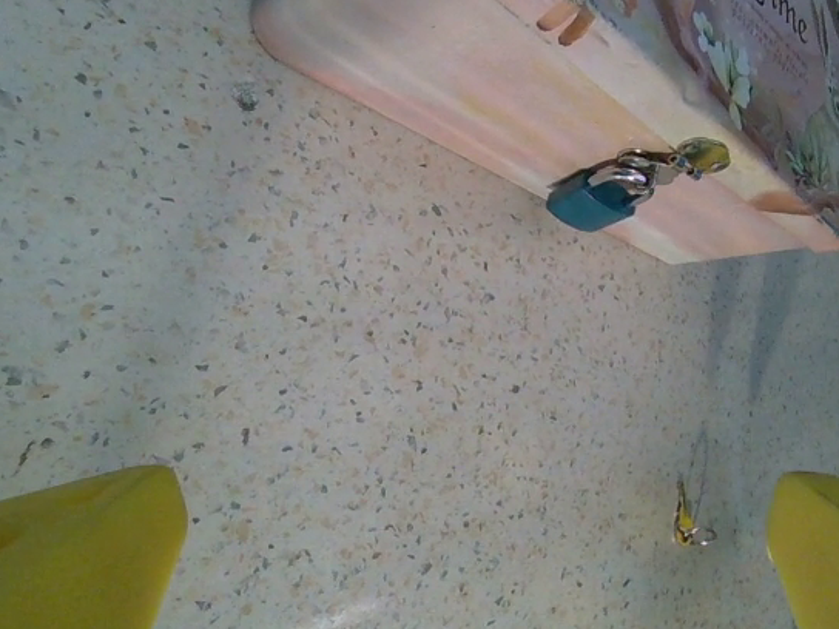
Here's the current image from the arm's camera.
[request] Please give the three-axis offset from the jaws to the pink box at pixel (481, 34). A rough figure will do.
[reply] 0 cm to the right, then 6 cm up, then 9 cm forward
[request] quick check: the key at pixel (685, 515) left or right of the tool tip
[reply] right
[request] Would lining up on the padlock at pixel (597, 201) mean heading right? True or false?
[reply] true
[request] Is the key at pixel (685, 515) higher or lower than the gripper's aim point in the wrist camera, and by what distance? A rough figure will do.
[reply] 17 cm down
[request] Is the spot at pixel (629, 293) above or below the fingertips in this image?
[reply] above
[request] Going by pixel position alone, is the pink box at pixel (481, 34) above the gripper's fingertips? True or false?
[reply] true
